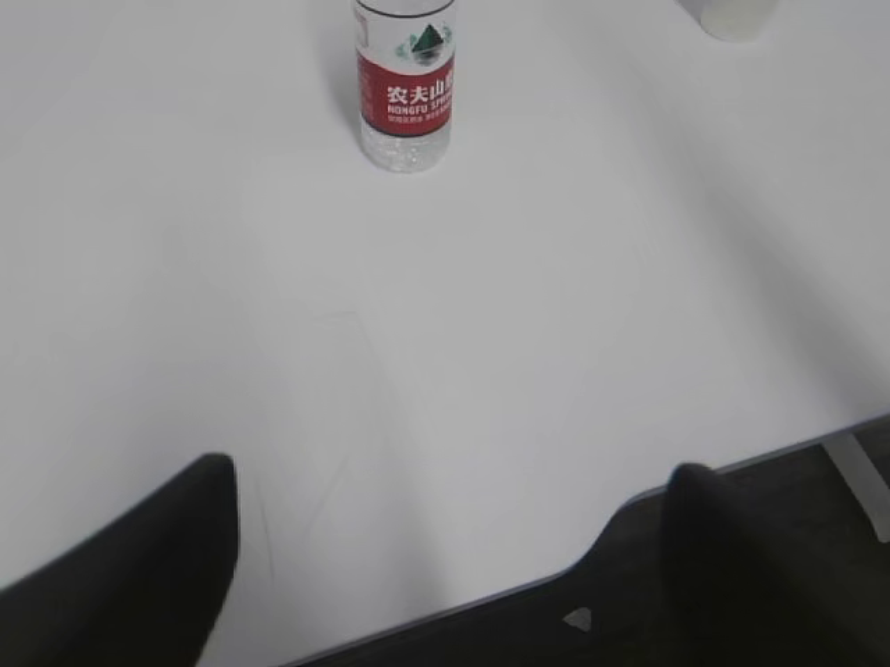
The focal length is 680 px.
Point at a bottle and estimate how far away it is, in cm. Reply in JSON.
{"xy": [405, 91], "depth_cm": 42.4}
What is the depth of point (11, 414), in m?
0.365
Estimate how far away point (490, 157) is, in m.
0.490
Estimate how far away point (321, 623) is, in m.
0.312
